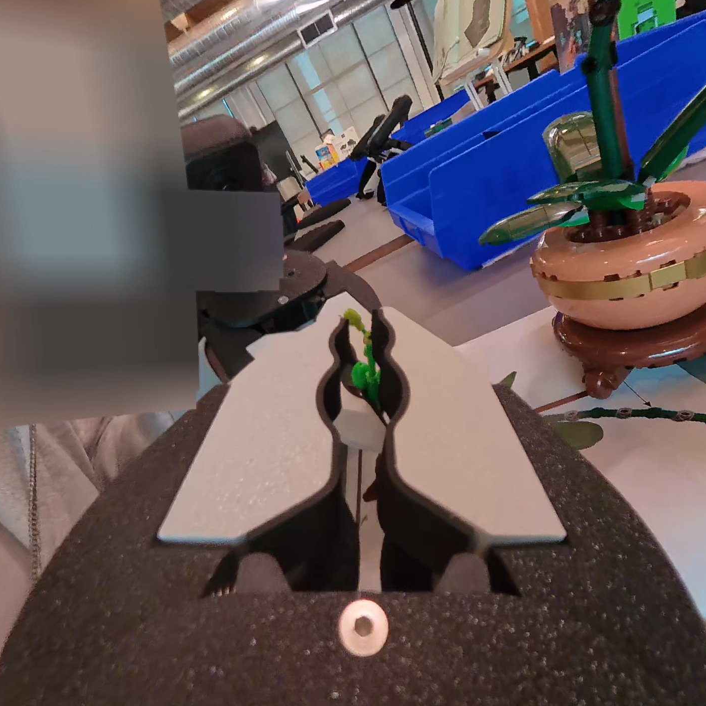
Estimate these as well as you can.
Depth of the spot at (678, 66) from the viewer? Tell me briefly. Roughly 31.6cm.
How much further away from here is the spot at (153, 436) than the white instruction sheet at (667, 519)? Tell me briefly. Approximately 19.2cm.
From the camera, how far is the spot at (550, 442)? Tell me briefly. Roughly 7.9cm.
Tell me: the spot at (500, 533) or the spot at (370, 290), which is nearer the camera? Tell me briefly. The spot at (500, 533) is closer.
the depth at the spot at (552, 142)? Tell me briefly. About 21.4cm from the camera.
How far are the white instruction sheet at (667, 519) and the spot at (370, 290) from each other? Tell me briefly. Somewhere around 16.2cm.
I want to know how far the spot at (430, 130) is from the camera. Tell me briefly. Somewhere near 111.2cm.
